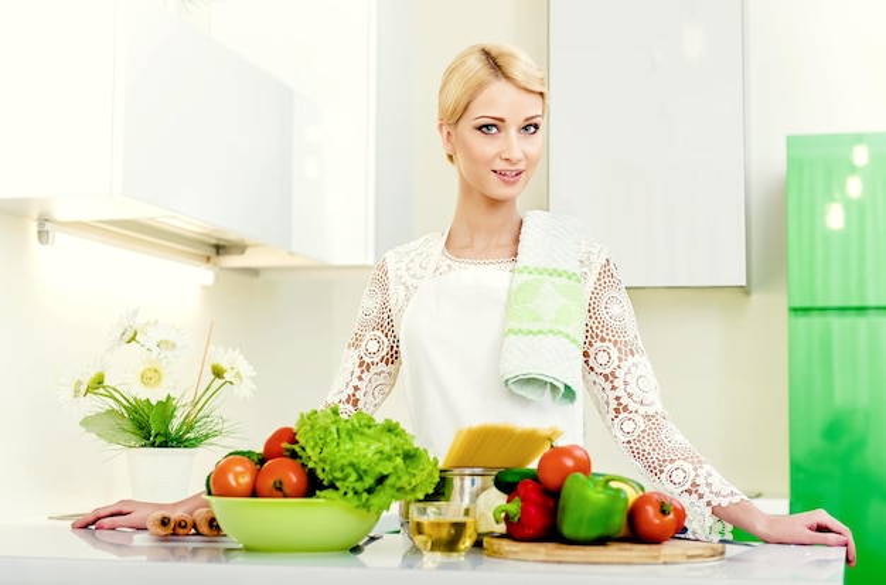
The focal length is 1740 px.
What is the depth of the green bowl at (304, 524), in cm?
231.6
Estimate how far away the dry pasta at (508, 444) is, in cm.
252.5
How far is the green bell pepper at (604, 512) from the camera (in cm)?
224.3
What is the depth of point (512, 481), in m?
2.403
